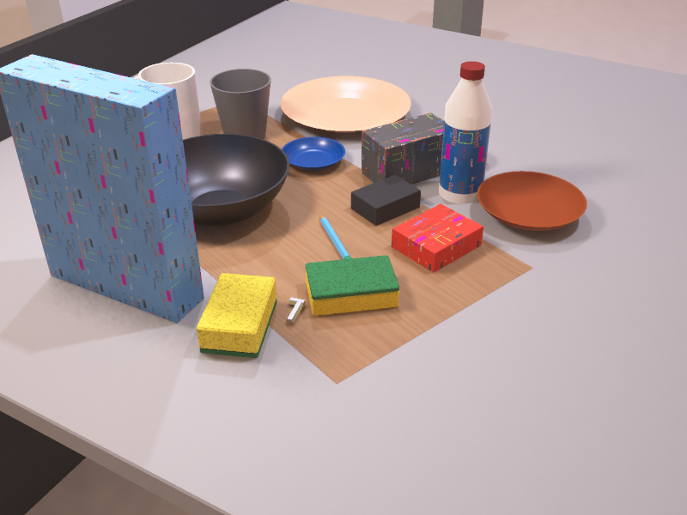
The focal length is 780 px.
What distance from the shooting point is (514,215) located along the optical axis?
3.357 ft

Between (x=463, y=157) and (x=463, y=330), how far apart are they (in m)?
0.269

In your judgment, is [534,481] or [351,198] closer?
[534,481]

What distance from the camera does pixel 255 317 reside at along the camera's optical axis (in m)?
0.809

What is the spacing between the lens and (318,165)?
113.4cm

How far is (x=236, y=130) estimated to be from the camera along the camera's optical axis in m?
1.175

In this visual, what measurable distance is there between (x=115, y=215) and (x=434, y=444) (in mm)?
393

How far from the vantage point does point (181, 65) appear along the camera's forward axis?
116.5cm

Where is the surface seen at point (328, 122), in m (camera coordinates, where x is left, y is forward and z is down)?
(0.024, 1.249, -0.215)

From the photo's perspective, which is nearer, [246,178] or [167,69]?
[246,178]

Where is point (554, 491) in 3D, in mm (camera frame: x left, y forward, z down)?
(-181, 674, 201)

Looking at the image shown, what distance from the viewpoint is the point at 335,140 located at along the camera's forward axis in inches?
47.54

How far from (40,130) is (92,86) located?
0.289 feet

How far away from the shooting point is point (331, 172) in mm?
1124

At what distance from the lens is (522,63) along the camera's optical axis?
1.458 m

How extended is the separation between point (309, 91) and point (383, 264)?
1.721ft

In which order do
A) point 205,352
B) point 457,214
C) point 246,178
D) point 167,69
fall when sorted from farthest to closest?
point 167,69
point 246,178
point 457,214
point 205,352
